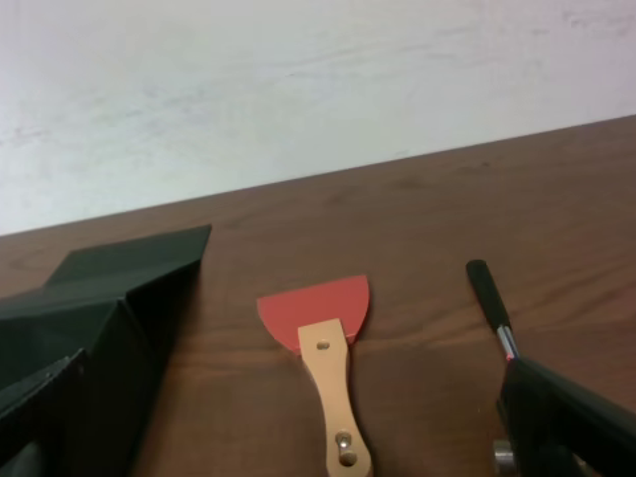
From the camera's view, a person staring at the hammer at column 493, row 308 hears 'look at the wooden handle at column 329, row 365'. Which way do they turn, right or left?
left
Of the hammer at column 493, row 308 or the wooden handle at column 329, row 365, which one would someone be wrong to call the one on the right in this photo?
the wooden handle
